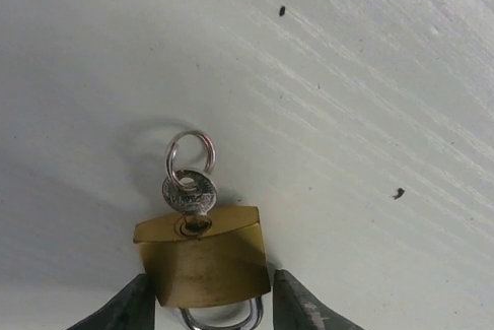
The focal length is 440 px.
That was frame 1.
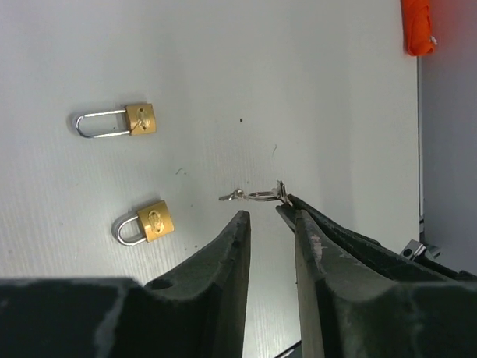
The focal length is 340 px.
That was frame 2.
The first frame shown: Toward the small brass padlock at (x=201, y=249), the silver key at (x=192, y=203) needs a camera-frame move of 3mm right, 13mm down and 1mm forward.
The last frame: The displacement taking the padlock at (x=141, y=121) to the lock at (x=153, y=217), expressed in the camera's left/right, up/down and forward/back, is 5mm right, 100mm down and 19mm forward.
